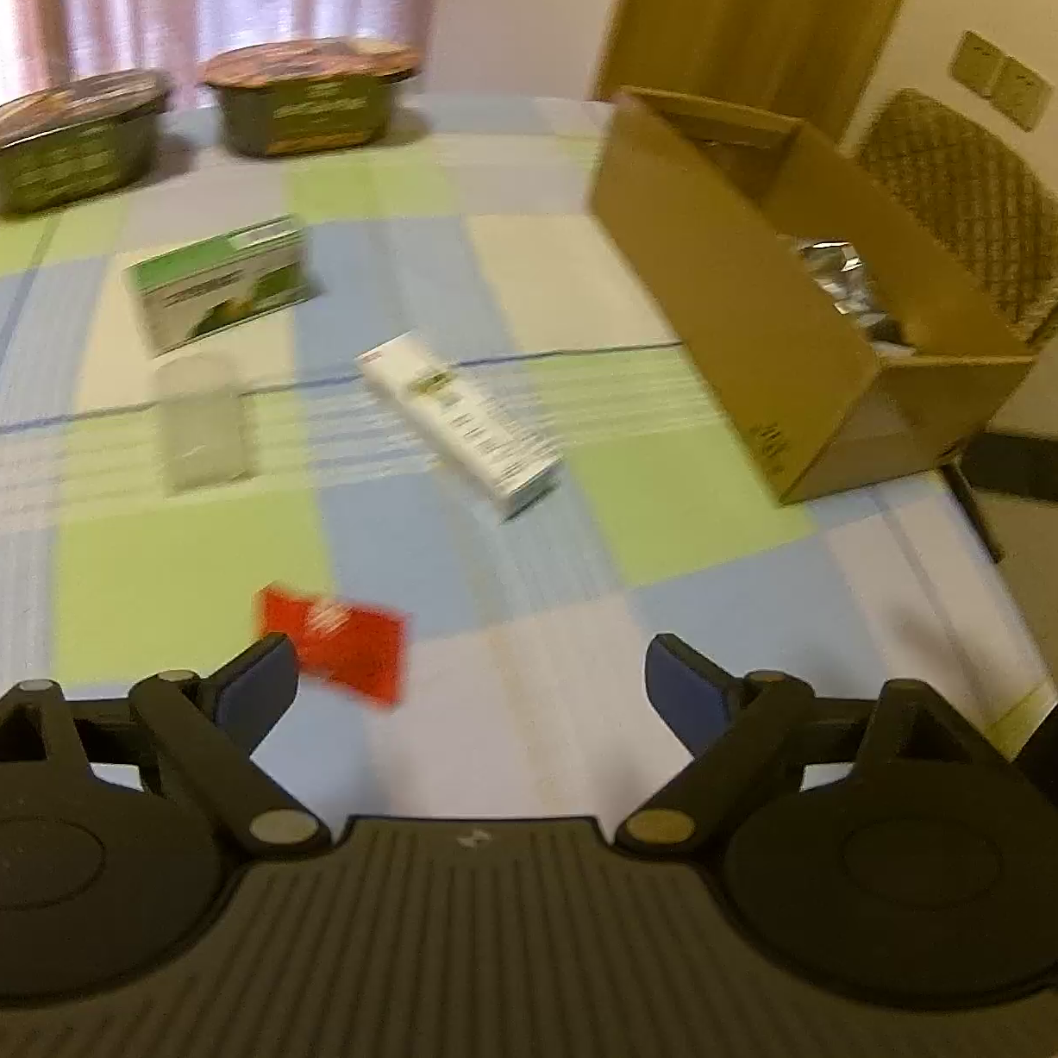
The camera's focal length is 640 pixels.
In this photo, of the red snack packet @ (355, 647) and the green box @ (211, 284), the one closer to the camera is the red snack packet.
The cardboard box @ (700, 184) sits 38.3 cm from the camera.
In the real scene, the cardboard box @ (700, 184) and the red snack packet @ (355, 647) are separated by 36.1 cm, point to point.
